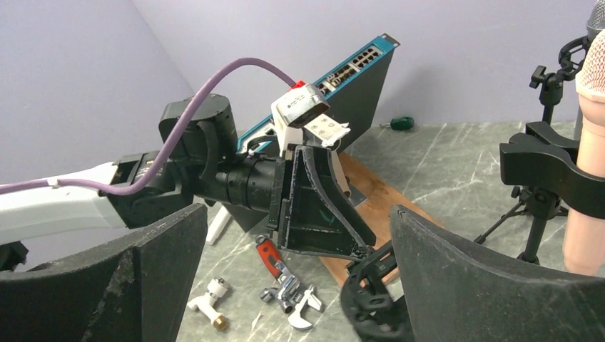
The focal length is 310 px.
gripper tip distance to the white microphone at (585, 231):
0.259 metres
